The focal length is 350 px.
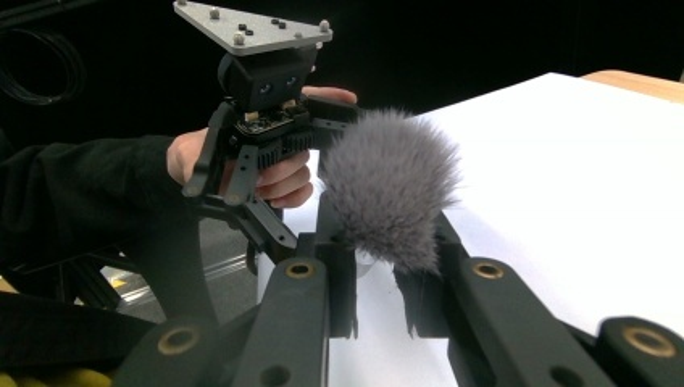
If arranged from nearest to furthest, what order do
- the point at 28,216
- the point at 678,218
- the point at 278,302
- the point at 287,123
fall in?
the point at 278,302, the point at 287,123, the point at 678,218, the point at 28,216

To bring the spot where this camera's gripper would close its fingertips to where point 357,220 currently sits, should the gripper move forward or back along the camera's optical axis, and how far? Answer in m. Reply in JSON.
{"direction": "back", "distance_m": 0.038}

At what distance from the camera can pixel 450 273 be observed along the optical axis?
0.241 feet

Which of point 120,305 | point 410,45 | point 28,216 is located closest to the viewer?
point 28,216

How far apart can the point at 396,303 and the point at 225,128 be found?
0.175 metres

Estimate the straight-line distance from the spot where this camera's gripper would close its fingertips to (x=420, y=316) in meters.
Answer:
0.040

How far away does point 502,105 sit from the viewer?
1.692 feet

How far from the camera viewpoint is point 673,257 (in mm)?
240

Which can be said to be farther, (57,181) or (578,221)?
(57,181)

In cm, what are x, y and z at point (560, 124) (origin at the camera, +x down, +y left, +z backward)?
(-8.3, -26.8, -42.7)

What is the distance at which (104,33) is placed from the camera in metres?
0.862

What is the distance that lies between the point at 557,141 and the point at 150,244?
1.602ft

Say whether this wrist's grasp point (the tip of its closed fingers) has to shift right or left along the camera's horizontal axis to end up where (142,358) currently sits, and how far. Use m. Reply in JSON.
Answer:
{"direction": "left", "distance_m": 0.037}

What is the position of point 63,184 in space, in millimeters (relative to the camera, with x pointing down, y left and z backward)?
(-7, 255, -319)

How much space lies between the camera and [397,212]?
2.79 inches

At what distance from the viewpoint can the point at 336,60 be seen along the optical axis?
0.799 m

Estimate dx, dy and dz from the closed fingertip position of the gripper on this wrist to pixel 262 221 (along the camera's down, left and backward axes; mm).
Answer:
(8, 47, -56)

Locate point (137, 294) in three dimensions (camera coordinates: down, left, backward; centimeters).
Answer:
(40.8, 81.4, -139.1)

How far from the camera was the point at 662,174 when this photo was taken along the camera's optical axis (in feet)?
1.018

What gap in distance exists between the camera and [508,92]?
0.547 metres

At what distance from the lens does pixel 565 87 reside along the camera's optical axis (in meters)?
0.510

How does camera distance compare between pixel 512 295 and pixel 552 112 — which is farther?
pixel 552 112

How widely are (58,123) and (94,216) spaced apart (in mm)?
853

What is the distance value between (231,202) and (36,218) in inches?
10.51

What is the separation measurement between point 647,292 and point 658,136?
22.5cm

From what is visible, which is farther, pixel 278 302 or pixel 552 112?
pixel 552 112

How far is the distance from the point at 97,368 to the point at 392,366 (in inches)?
10.97
